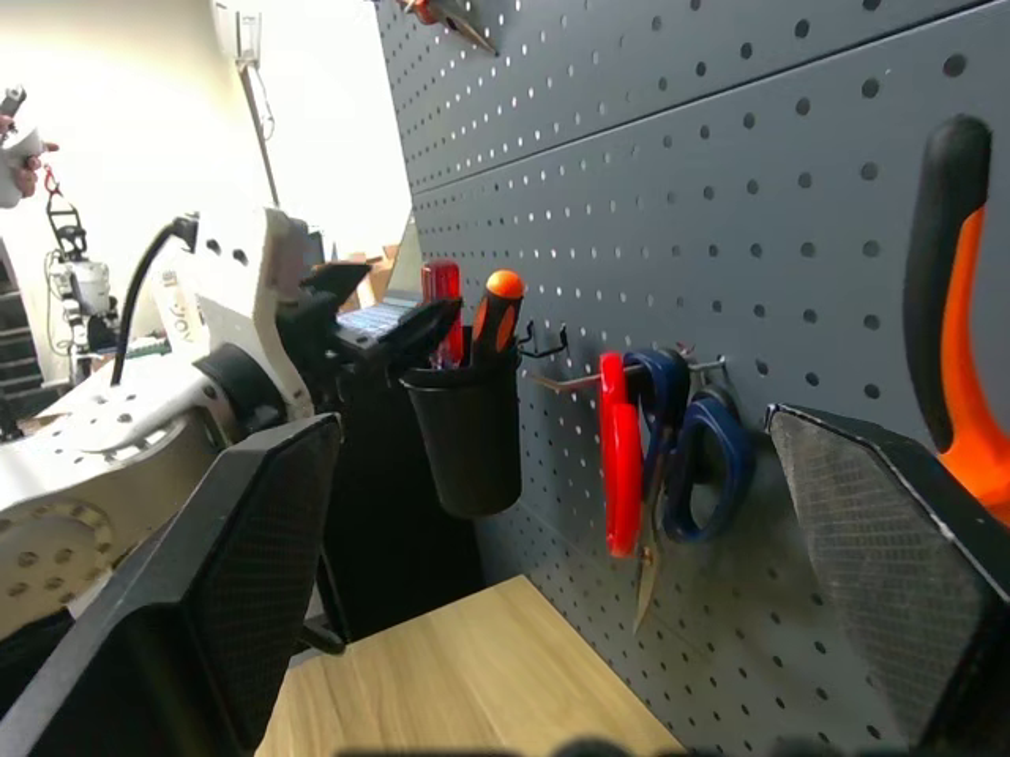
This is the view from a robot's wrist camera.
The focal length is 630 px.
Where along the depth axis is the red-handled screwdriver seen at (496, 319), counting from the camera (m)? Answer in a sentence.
In this image, the depth of the red-handled screwdriver seen at (496, 319) is roughly 0.368 m.

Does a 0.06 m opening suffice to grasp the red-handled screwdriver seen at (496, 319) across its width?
Yes.

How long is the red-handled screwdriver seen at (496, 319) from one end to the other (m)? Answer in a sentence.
Tip to tip, the red-handled screwdriver seen at (496, 319) measures about 0.056 m.

